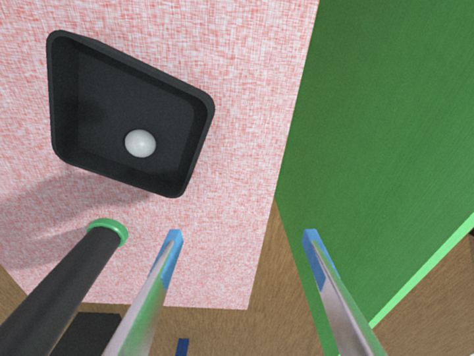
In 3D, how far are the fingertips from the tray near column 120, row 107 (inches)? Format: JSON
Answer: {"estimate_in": 12.3}
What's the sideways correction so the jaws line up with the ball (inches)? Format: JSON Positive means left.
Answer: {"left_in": 6.5}
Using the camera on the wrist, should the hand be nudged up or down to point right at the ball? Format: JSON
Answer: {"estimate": "up"}
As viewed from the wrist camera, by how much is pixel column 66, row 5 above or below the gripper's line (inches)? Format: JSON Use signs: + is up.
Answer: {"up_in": 7.9}
